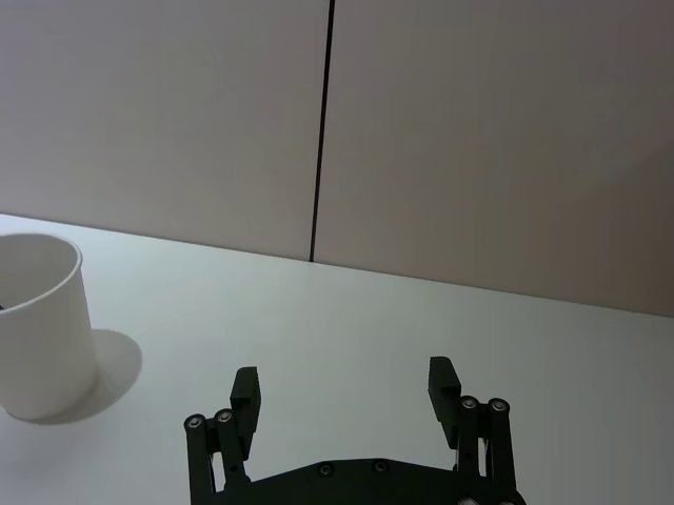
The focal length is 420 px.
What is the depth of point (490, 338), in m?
0.423
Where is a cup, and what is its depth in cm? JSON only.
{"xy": [38, 329], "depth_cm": 27.9}
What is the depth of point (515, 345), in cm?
41.8
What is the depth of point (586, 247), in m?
0.451
